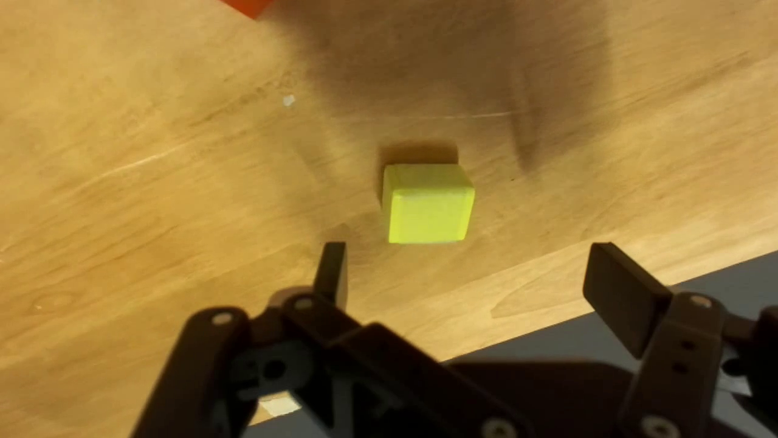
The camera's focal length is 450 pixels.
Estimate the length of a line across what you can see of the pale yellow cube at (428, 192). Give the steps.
Physical span ≈ 3.6 cm
Opposite edges: (428, 162), (428, 243)
Apparent span = 243 - 162 = 81 px
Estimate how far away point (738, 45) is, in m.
0.177
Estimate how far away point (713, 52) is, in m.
0.178
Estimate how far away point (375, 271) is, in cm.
24.3
